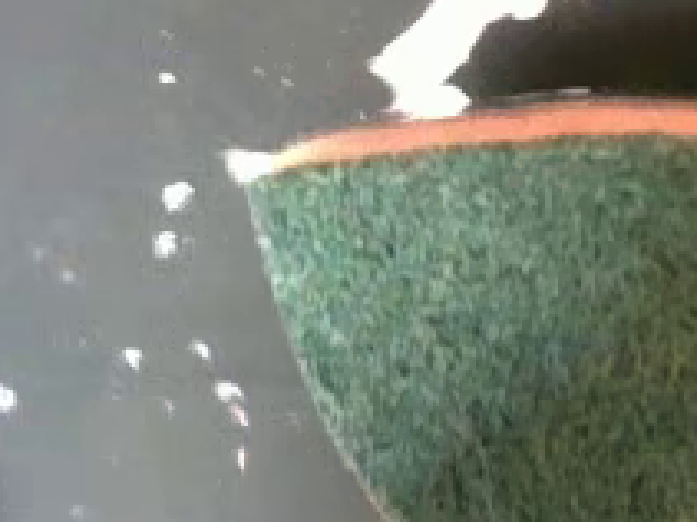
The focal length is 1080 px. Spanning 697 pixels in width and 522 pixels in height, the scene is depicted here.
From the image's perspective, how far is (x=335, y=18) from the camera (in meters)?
0.138

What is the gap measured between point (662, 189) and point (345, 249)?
0.075 ft

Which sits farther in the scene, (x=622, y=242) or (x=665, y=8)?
(x=665, y=8)

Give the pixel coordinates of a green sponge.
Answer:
(632,374)

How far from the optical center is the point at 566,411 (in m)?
0.075

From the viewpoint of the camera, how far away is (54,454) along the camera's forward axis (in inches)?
6.72

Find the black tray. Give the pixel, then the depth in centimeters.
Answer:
(153, 44), 14.6 centimeters

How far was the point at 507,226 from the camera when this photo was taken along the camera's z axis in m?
0.074

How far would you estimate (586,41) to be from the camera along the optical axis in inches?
5.06

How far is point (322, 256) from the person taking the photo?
79 millimetres

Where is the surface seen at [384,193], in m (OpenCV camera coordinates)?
(0.003, -0.005, 0.077)

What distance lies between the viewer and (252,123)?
0.146 meters

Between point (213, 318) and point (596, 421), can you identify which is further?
point (213, 318)

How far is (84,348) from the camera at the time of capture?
0.537 feet

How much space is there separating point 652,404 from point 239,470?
10.0 cm

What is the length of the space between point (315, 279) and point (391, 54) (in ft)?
0.210

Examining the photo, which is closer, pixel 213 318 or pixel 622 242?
pixel 622 242

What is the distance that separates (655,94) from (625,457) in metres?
0.066

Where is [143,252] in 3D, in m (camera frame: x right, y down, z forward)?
(-0.027, -0.001, 0.156)
